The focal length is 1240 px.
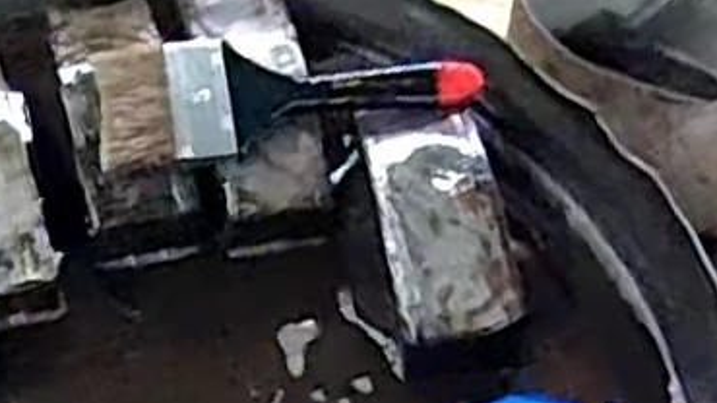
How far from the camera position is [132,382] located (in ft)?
2.002

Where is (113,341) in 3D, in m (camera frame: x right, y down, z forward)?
(-0.124, 0.071, 0.623)

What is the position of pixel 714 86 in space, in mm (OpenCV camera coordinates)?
(366, -119, 1318)

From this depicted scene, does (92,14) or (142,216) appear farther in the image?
(92,14)

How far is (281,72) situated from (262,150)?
0.051m

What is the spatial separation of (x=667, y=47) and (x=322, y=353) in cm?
79.9

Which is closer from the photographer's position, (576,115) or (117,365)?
(117,365)

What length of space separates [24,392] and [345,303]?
0.564 feet

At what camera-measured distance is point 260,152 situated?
0.643 meters

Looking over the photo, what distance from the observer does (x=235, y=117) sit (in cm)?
63.9

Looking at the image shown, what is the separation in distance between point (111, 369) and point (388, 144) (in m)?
0.182

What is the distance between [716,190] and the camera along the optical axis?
1.103 metres

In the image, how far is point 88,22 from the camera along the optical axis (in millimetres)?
688

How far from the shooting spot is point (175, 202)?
0.635 metres

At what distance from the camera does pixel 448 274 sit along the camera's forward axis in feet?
2.000

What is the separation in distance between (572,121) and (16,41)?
0.326 m

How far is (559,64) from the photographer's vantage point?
107.6 centimetres

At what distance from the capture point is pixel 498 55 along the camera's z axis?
2.303ft

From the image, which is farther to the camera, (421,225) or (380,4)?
(380,4)

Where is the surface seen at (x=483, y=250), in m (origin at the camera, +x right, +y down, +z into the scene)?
(0.061, 0.024, 0.615)

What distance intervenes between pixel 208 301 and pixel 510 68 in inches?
8.36
